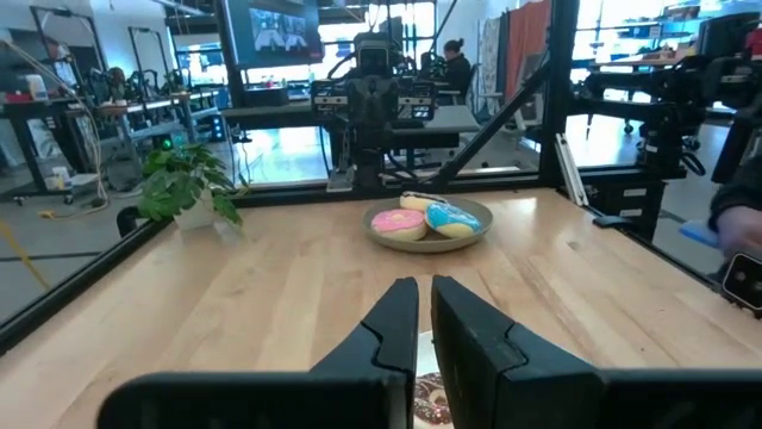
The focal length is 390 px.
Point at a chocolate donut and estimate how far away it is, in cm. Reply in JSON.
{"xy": [430, 400], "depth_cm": 28.5}
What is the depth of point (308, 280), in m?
0.49
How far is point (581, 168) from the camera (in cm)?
80.8
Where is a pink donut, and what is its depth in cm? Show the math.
Pixel: (398, 224)
Edge pixels: (372, 224), (425, 224)
Apparent size = 425 - 372 = 53 px
Actual size ~ 7.9 cm
Depth = focal length * actual size / apparent size = 390 * 7.9 / 53 = 58.1 cm
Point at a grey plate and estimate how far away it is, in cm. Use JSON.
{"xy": [435, 243], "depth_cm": 51.4}
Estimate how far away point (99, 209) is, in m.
3.44
